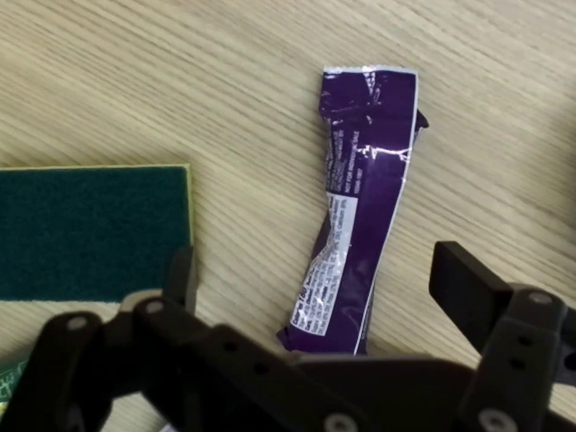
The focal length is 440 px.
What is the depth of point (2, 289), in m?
0.23
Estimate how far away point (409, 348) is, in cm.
23.0
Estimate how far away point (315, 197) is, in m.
0.22
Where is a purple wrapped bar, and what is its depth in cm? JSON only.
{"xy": [377, 179], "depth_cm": 18.7}
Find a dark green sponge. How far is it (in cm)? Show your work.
Pixel: (83, 234)
Opposite edges: (84, 167), (87, 301)
Size in the image = √((87 − 84)² + (301 − 167)²) = 134 px
Physical size ≈ 6.9 cm
Distance = focal length × physical size ÷ size in the image = 440 × 6.9 ÷ 134 = 22.7 cm
